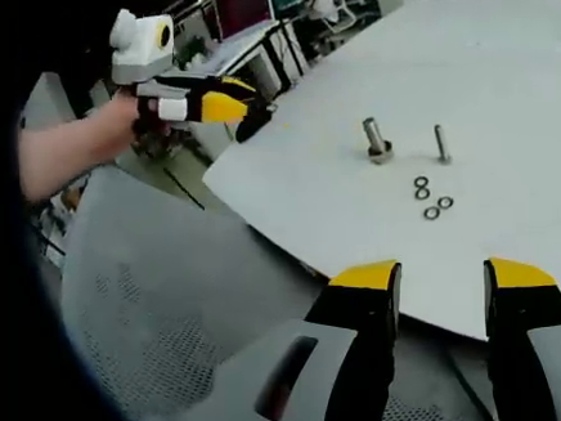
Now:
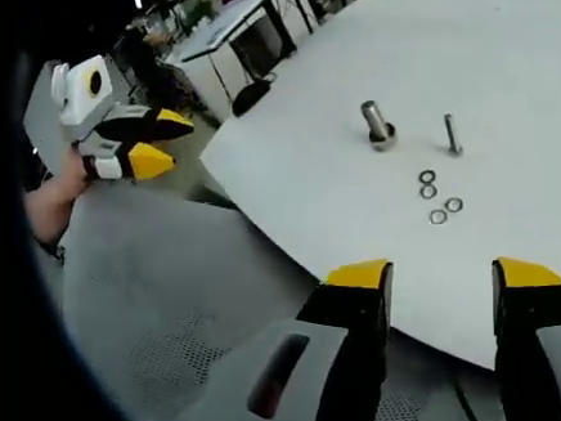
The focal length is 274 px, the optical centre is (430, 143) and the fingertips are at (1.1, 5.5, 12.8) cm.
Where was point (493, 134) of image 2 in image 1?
[477, 144]
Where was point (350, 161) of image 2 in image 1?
[351, 174]
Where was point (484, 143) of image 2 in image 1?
[471, 151]
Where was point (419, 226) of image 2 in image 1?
[415, 223]
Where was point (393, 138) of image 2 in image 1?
[389, 152]
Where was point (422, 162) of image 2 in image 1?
[416, 171]
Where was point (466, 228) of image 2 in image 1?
[457, 221]
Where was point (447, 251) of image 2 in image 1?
[441, 241]
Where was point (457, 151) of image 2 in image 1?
[446, 159]
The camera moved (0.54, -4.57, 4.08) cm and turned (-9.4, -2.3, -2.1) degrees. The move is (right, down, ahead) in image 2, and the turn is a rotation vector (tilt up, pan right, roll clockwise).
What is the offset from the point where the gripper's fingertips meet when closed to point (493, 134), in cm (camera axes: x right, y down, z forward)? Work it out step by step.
Match in image 1: (477, 144)
Lens distortion: small
Without the rotation = (477, 144) rotated by (9.4, 2.3, 2.1) degrees = (490, 100)
Shift in y = 100 - 134 = -34 px
Pixels from centre = 100 - 143 = -43 px
Depth = (focal length * move down - pixels from centre * move ahead) / shift = (274 * (-4.57) - (-43) * 4.08) / (-34) = (-1252.18 - (-175.44)) / (-34) = -1076.74 / (-34) = 31.7 cm
Right of the camera = (x - centre x) * depth / focal length = (493 - 430) * 31.7 / 274 = 7.3 cm
Down from the camera = (y - centre y) * depth / focal length = (134 - 143) * 31.7 / 274 = -1.0 cm
Offset = (right, down, depth) - fingertips = (7.3, -1.0, 31.7) - (1.1, 5.5, 12.8) = (6.2, -6.5, 18.9) cm
Would closing now pinch that exact spot? no
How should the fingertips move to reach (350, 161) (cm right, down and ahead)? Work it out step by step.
Match in image 1: (351, 174)
Lens distortion: small
Without the rotation = (351, 174) rotated by (9.4, 2.3, 2.1) degrees = (363, 126)
Shift in y = 126 - 161 = -35 px
Pixels from centre = 126 - 143 = -17 px
Depth = (focal length * move down - pixels from centre * move ahead) / shift = (274 * (-4.57) - (-17) * 4.08) / (-35) = (-1252.18 - (-69.36)) / (-35) = -1182.82 / (-35) = 33.8 cm
Right of the camera ≈ -10.2 cm
Down from the camera ≈ 2.3 cm
Offset = (right, down, depth) - fingertips = (-10.2, 2.3, 33.8) - (1.1, 5.5, 12.8) = (-11.3, -3.2, 21.0) cm
Would closing now pinch that exact spot? no
